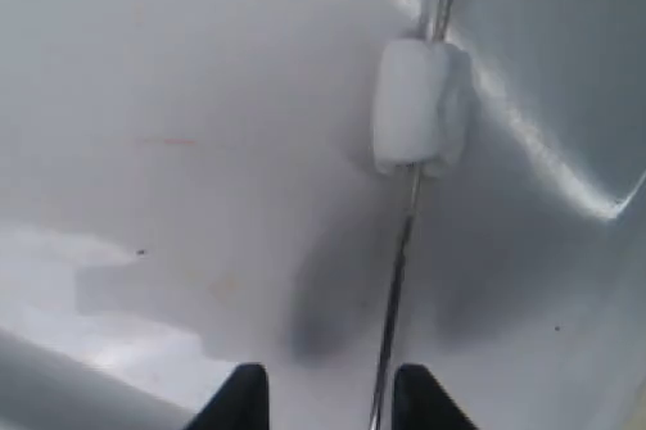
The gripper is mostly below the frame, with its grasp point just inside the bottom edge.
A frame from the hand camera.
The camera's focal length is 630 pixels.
How far left or right of the fingertips is the thin metal skewer seen at (438, 26)?
(A) 2.2 cm right
(B) 2.2 cm left
Answer: A
how much further forward from the jaw tips to the thin metal skewer seen at (438, 26)
(A) 14.0 cm
(B) 4.0 cm
(C) 7.4 cm
Answer: B
Measure how far the thin metal skewer seen at (438, 26) sits above or below the gripper's centerline in the wrist view.
(A) 6.7 cm down
(B) 6.7 cm up
Answer: B
